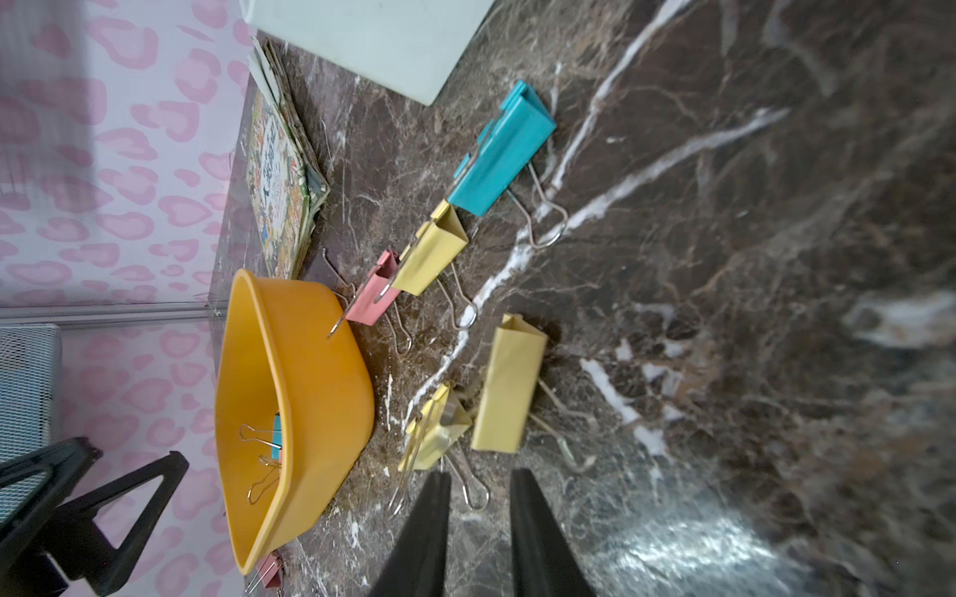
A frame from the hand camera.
If the arm adds an item to the right end of the row formed by the teal clip at [513, 138] and the pink clip at [366, 309], which one does it go next to, the pink clip at [366, 309] or the teal clip at [513, 138]? the teal clip
Going sideways from the left border of the picture to the pink clip at [366, 309], would the path cross the teal clip at [513, 138]'s horizontal position? no
Suppose both were swapped for identical balls at the same spots. Which ball would appear tinier, the pink clip at [366, 309] or the teal clip at [513, 138]? the pink clip
